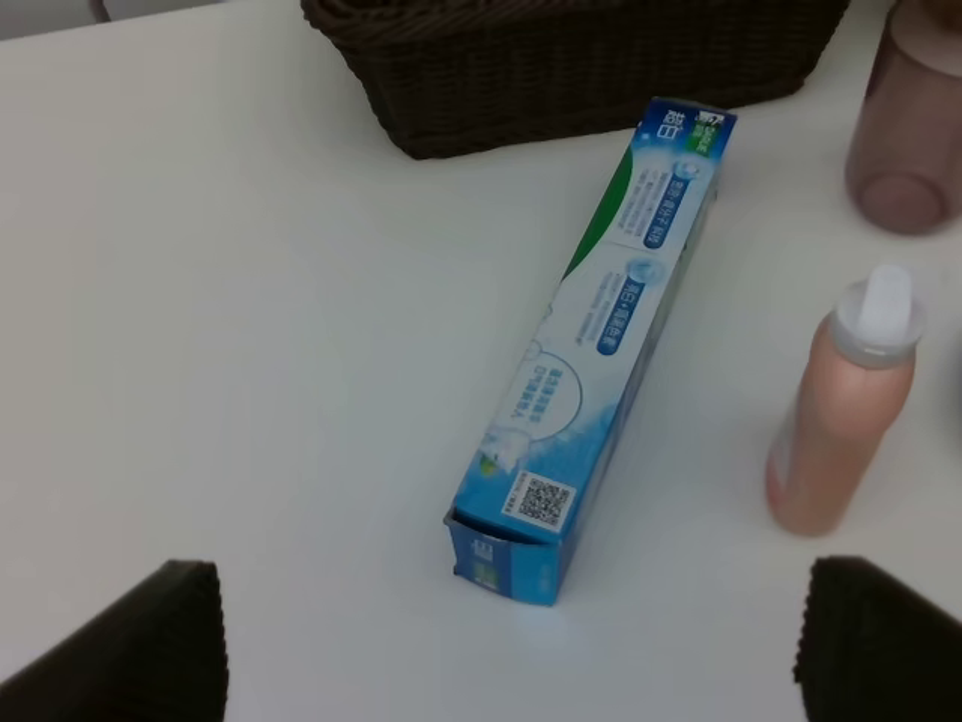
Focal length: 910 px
Which one is the hand closer to, the pink bottle seen at (857, 382) or the dark basket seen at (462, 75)?
the pink bottle

my fingertips and the toothpaste box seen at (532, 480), less than 300 millimetres apart? True or false?
true

